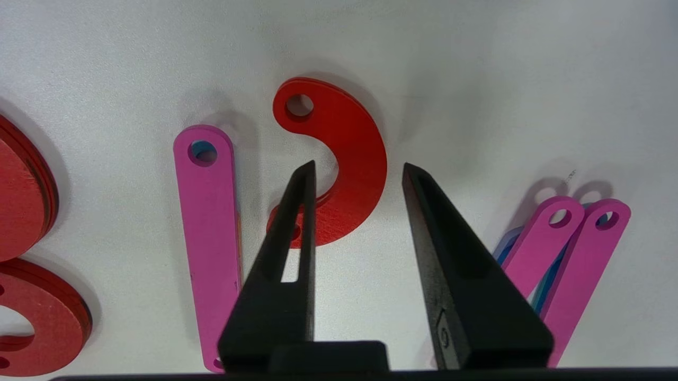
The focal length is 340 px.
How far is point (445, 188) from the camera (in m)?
0.143
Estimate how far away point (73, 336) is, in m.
0.157
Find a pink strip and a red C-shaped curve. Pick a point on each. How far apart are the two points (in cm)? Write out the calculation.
Pink strip: pixel (205, 179), depth ≈ 12.4 cm
Red C-shaped curve: pixel (337, 122), depth ≈ 12.2 cm
Offset in the image plane ≈ 5.2 cm
Depth offset = 12.4 - 12.2 = 0.2 cm
Straight-line distance = √(offset in the image plane² + depth offset²) = √(5.2² + 0.2²) = 5.2 cm
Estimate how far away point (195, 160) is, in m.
0.121
